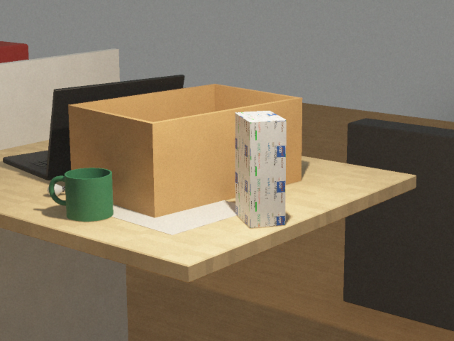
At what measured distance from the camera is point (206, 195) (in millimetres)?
1777

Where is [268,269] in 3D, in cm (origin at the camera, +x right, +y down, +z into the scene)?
(15.6, 37.1, 360.2)

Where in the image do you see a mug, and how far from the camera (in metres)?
(86, 194), 1.671 metres

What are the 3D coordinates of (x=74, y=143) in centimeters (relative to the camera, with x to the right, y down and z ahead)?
(-29.5, -5.3, 185.4)

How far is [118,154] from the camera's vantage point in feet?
5.748

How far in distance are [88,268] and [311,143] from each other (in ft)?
11.057

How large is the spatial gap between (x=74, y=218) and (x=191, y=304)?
1.630 meters

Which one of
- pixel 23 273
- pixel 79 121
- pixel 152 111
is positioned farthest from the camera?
pixel 23 273

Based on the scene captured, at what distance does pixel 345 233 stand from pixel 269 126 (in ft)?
5.494

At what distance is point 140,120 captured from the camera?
169.1 cm

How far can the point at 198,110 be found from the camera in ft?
6.773

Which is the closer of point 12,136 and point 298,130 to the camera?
point 298,130

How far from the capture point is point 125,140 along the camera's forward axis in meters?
1.727

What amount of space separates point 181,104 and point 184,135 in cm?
32.4

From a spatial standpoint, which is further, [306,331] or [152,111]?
[306,331]

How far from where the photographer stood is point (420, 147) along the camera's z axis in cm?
298.2

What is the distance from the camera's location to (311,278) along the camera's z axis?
11.493 feet

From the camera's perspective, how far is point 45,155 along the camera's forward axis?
7.025ft
